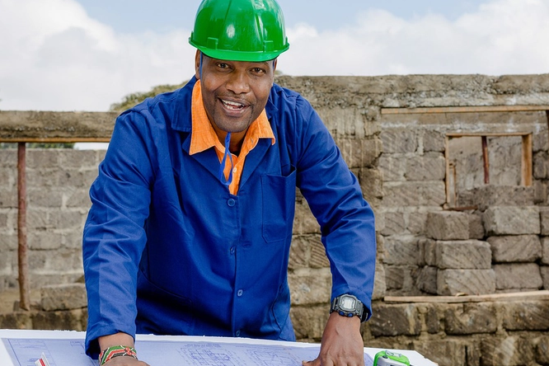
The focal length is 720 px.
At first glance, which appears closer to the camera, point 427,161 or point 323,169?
point 323,169

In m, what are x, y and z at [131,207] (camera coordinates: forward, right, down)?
(2.13, -0.42, 0.07)

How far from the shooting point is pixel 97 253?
202 cm

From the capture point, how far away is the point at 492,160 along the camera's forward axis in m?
11.1

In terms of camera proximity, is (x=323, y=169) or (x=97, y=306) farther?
(x=323, y=169)

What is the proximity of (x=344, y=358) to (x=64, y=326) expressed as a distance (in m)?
3.76

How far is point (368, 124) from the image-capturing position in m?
4.77

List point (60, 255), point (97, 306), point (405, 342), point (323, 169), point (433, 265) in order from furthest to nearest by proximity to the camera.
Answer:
point (60, 255), point (433, 265), point (405, 342), point (323, 169), point (97, 306)

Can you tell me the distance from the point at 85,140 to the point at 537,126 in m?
6.81

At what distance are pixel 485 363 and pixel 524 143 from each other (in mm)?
5558

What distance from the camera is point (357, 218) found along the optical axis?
2379mm

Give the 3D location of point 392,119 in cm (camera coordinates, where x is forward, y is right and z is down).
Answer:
(1015, 167, -90)

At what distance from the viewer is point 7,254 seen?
9.98m

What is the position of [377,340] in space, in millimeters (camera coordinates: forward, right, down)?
(4789, 685, 1039)

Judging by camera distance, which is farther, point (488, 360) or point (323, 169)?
point (488, 360)

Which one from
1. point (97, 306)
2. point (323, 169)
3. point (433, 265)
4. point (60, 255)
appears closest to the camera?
point (97, 306)

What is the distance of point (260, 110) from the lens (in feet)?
7.43

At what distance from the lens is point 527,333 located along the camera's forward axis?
16.1ft

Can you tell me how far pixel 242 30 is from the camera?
212 centimetres

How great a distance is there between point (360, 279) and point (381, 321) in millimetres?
2612

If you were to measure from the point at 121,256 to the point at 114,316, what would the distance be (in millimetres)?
178

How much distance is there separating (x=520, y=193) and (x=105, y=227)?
7.41 meters

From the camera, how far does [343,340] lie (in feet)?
6.92
